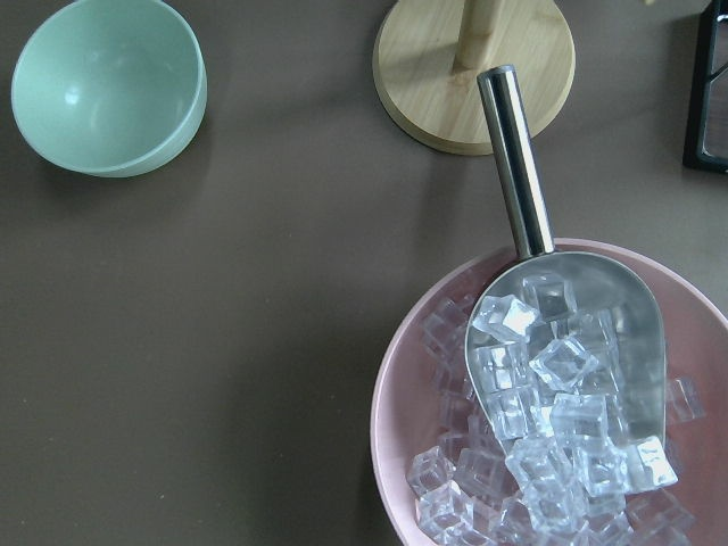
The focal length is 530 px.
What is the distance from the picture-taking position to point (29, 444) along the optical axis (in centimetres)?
37.5

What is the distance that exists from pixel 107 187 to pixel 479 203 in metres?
0.283

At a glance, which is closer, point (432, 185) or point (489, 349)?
point (489, 349)

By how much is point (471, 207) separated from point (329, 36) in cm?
17.7

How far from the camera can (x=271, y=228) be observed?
392 millimetres

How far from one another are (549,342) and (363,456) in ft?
0.520

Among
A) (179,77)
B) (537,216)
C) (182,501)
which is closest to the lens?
(537,216)

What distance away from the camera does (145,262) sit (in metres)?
0.393

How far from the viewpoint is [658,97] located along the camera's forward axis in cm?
39.0

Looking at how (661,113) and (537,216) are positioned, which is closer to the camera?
(537,216)

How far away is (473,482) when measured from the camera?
30.0cm

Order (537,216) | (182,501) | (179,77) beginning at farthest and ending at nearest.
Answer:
(179,77) > (182,501) > (537,216)

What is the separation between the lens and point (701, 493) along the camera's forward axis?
0.288 metres

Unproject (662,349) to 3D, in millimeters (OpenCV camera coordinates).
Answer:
(148, 39, 261)

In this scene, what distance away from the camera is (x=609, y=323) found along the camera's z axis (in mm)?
279

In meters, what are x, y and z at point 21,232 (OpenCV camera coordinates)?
(-0.264, -0.030, 0.403)

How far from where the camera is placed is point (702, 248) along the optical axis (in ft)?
1.214

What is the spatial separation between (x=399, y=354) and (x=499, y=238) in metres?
0.139

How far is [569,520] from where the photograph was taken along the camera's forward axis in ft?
0.870

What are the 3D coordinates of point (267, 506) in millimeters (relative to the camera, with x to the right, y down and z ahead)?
(-67, 161, 359)

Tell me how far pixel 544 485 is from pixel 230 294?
24.2 cm

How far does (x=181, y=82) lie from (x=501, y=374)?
11.98 inches

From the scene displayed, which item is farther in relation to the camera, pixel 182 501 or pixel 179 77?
pixel 179 77
